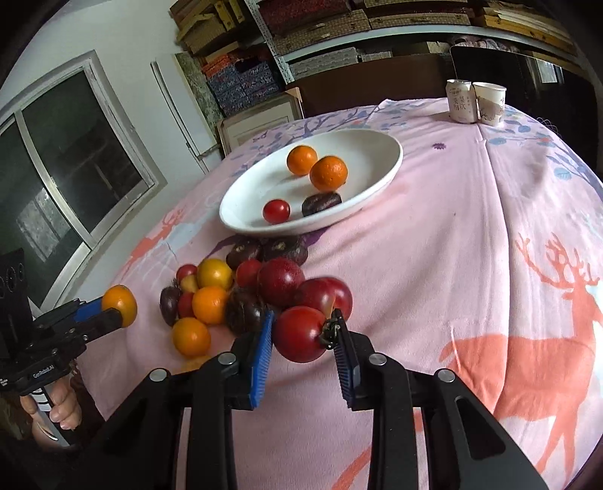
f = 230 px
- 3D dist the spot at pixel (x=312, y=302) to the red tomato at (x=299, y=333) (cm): 4
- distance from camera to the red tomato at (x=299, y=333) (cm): 11
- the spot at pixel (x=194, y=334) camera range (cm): 17
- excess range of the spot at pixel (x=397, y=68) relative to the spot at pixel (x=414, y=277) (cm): 63
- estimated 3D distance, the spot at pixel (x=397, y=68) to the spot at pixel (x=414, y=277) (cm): 120
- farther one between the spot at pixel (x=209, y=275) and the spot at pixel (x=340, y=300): spot at pixel (x=209, y=275)
